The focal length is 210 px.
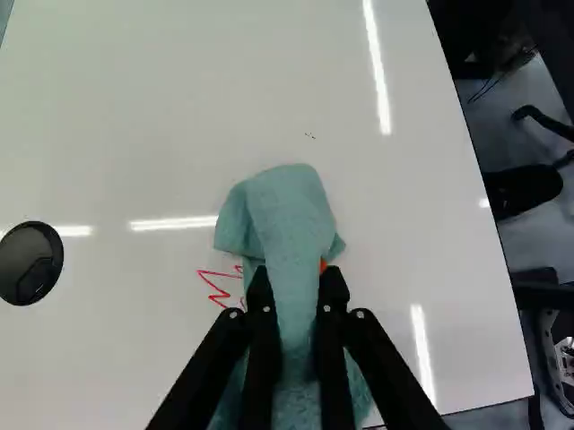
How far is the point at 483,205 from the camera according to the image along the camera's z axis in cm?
23.3

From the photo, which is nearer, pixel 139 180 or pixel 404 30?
pixel 139 180

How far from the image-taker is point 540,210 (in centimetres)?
104.0

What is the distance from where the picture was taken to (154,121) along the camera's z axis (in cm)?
23.3

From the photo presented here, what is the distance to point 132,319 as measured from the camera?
0.191 m

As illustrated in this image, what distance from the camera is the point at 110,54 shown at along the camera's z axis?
0.248 m

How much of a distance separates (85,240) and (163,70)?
0.673 feet

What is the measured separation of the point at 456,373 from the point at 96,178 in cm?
40.3

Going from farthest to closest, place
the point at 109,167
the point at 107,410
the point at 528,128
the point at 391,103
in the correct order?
the point at 528,128 > the point at 391,103 > the point at 109,167 > the point at 107,410

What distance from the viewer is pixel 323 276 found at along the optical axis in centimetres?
15.4

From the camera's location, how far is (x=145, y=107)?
0.774 ft

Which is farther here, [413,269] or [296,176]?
[413,269]

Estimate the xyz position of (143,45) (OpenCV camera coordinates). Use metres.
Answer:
(-0.184, -0.215, 0.251)

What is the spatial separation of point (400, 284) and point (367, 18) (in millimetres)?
334

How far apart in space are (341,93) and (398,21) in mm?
141

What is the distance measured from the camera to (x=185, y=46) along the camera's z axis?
0.827ft

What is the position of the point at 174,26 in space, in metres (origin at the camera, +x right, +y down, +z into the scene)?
(-0.149, -0.243, 0.257)
